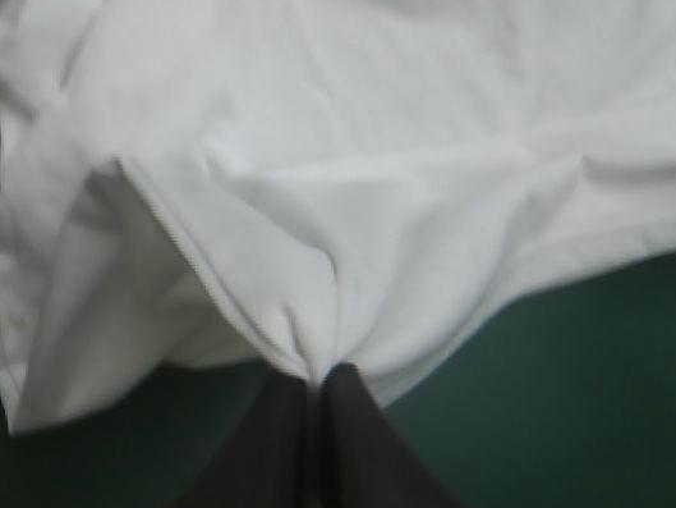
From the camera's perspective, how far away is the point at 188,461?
23.6cm

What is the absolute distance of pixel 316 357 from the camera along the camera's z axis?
0.112 metres

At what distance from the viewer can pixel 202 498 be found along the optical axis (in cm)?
7.4

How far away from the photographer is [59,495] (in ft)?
0.727

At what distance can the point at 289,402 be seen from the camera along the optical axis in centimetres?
9.9

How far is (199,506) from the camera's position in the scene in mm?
72

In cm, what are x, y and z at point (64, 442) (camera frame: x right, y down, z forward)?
(-9.8, 6.7, 22.5)

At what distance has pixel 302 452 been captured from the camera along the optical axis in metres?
0.097

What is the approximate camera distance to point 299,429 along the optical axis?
94 mm

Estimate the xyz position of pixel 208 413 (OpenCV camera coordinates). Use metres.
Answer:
(-0.049, 0.061, 0.242)

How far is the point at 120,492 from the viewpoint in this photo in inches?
8.98

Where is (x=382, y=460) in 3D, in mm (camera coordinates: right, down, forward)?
(6, 27, 84)
